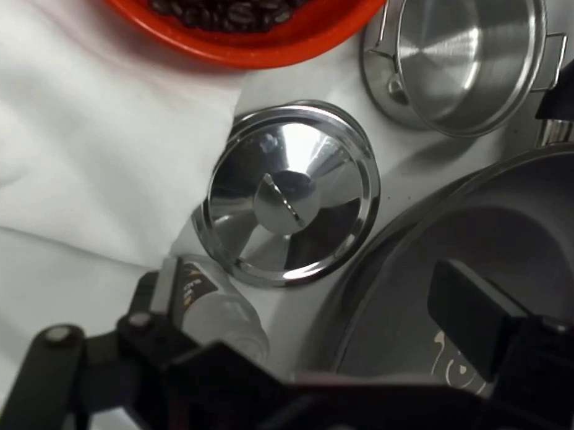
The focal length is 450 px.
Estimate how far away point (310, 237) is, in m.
0.253
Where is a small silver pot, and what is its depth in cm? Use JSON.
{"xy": [469, 62], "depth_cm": 27.6}
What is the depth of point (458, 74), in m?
0.276
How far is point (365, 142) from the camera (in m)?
0.239
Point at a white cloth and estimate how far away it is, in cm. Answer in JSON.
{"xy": [9, 124], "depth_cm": 17.0}
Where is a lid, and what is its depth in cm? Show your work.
Position in the image: (312, 225)
Opposite edges: (252, 285), (334, 105)
Size in the image = √((334 − 252)² + (285 − 105)²) = 198 px
Real size ≈ 11.2 cm
Depth = focal length × real size / size in the image = 450 × 11.2 / 198 = 25.5 cm
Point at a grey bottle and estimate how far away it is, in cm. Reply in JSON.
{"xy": [219, 308], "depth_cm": 18.8}
